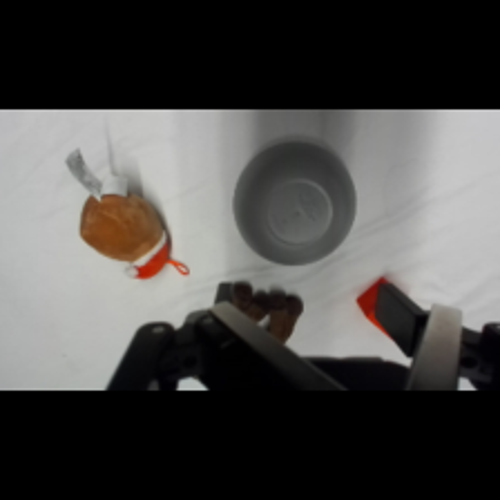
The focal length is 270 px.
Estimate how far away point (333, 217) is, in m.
0.343
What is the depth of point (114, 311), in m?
0.459
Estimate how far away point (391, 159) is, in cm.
37.0
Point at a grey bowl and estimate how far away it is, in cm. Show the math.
Position in the image: (293, 204)
Opposite edges: (295, 141), (295, 264)
Size in the image = 264 − 141 = 123 px
Real size ≈ 16.1 cm
Distance = focal length × real size ÷ size in the image = 270 × 16.1 ÷ 123 = 35.3 cm
